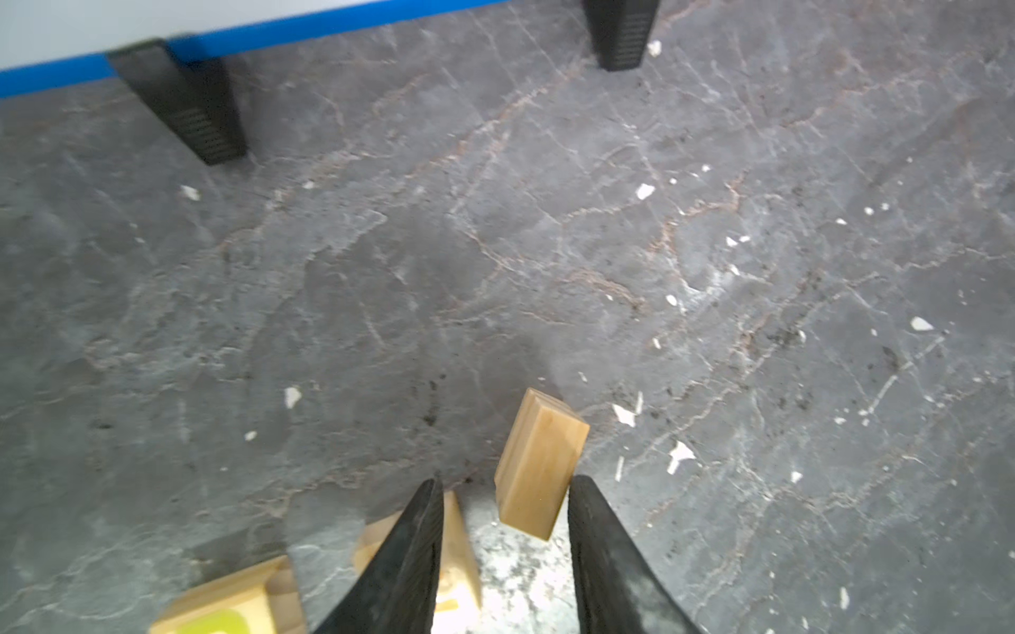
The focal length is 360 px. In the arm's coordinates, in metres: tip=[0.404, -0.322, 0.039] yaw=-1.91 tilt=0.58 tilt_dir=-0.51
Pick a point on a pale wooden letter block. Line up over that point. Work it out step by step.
Pale wooden letter block: pixel (541, 466)
Spot straight below the gripper: (506, 503)
Error right in the picture: about 0.009 m
Error up in the picture: about 0.011 m
Picture right, in the arm's axes = (cos(yaw), sin(yaw)) = (cos(-1.91), sin(-1.91)) = (-0.333, -0.943)
Picture up, in the arm's axes = (-sin(yaw), cos(yaw)) = (0.943, -0.333)
Move = error right * picture right + error up * picture up = 0.009 * (-0.333, -0.943) + 0.011 * (0.943, -0.333) = (0.007, -0.012) m
New position = tip + move = (0.404, -0.322) + (0.007, -0.012) = (0.411, -0.334) m
Length of the move = sqrt(0.007^2 + (-0.012)^2) = 0.014 m
Lined up already (within 0.02 m)? 0.014 < 0.02, so yes
